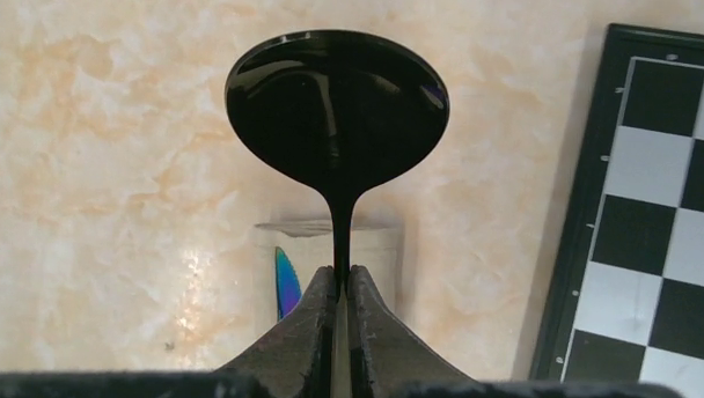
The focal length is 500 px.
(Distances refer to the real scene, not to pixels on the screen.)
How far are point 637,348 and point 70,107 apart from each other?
0.379m

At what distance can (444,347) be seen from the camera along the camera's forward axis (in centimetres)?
28.7

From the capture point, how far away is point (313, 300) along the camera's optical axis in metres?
0.112

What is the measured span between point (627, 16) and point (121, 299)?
1.160 feet

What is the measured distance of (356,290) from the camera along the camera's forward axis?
119mm

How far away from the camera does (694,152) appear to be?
0.246 meters

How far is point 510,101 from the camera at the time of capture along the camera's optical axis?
0.285m

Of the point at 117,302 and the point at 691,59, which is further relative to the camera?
the point at 117,302

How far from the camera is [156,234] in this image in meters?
0.329

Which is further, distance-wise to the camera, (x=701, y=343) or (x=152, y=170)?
(x=152, y=170)

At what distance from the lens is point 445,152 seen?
11.49 inches

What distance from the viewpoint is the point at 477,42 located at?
0.953ft

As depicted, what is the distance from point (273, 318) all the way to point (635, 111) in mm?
229

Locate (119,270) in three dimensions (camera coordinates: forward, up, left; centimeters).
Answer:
(33.4, -4.8, 15.5)

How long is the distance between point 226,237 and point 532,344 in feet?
0.636

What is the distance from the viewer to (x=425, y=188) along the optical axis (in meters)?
0.293

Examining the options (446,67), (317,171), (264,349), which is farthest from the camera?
(446,67)

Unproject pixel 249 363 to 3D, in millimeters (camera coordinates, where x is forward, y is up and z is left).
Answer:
(78, -26, 16)

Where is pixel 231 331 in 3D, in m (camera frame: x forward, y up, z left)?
(0.315, -0.084, 0.076)

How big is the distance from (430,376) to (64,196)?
1.130 feet

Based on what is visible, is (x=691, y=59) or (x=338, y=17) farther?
(x=338, y=17)

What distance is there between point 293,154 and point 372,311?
0.149ft

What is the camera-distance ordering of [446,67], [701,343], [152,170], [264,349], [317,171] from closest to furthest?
[264,349] → [317,171] → [701,343] → [446,67] → [152,170]
